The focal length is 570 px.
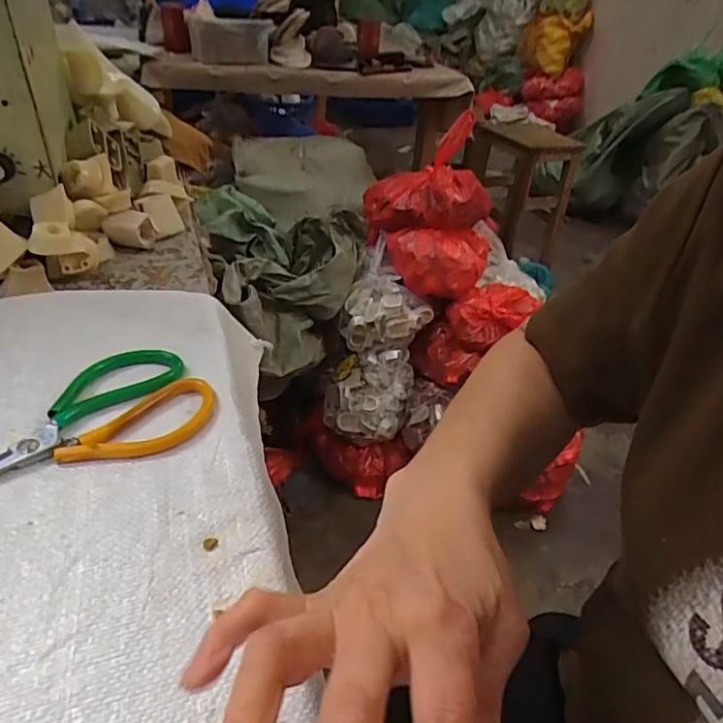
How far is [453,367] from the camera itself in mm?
1196

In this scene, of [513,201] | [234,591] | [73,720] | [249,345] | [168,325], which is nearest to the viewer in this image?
[73,720]

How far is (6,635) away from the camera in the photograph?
281mm

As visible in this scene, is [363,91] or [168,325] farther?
[363,91]

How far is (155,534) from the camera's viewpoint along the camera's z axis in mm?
331

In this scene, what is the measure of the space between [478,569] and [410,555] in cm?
2.6

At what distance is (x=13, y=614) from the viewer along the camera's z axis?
28.9 cm

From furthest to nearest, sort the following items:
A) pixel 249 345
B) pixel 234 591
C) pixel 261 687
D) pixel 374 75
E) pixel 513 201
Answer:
pixel 513 201
pixel 374 75
pixel 249 345
pixel 234 591
pixel 261 687

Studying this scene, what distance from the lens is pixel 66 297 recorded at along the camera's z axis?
49.2 centimetres

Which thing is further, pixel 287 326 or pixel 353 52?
pixel 353 52

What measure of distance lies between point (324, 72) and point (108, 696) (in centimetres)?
153.7

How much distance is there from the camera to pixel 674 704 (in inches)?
9.97

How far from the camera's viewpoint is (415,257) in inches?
47.54

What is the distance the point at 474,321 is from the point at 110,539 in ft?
3.134

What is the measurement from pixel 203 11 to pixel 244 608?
144.9 cm

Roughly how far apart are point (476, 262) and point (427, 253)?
0.391 feet

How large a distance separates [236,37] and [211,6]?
0.266 feet

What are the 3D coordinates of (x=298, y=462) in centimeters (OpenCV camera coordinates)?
(-14.3, 23.2, 129.9)

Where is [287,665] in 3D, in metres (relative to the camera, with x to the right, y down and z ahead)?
(-0.024, 0.099, 0.186)

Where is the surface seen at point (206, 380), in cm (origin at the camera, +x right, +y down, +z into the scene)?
(-12.2, 1.5, 44.6)

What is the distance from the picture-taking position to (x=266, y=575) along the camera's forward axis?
0.316 meters

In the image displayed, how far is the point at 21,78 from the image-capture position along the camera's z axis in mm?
491

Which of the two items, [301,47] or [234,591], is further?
[301,47]
